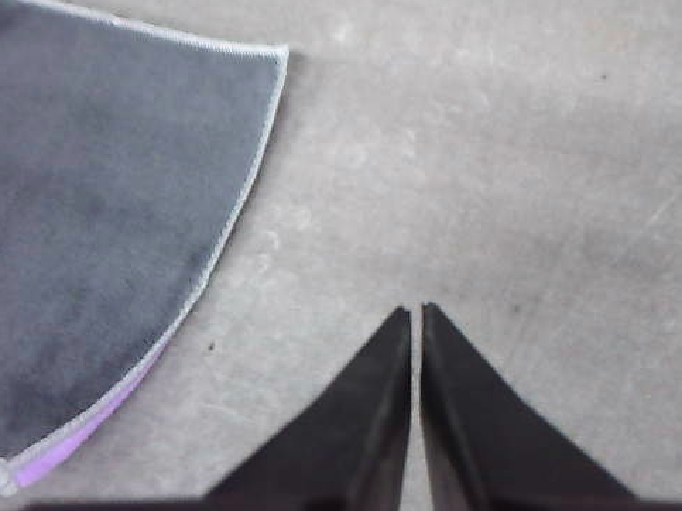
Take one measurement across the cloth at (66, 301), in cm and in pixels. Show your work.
True span ≈ 25.7 cm
Opposite edges: (28, 484), (127, 21)
Span in the image = sqrt((127 - 28)^2 + (484 - 21)^2) = 473 px
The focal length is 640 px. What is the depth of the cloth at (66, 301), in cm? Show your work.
Distance = focal length * true span / span in the image = 640 * 25.7 / 473 = 34.8 cm
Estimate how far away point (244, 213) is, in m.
0.33
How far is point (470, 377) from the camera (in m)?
0.09
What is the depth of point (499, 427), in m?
0.08
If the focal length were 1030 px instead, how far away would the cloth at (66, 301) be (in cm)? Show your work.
Distance = focal length * true span / span in the image = 1030 * 25.7 / 473 = 56.0 cm
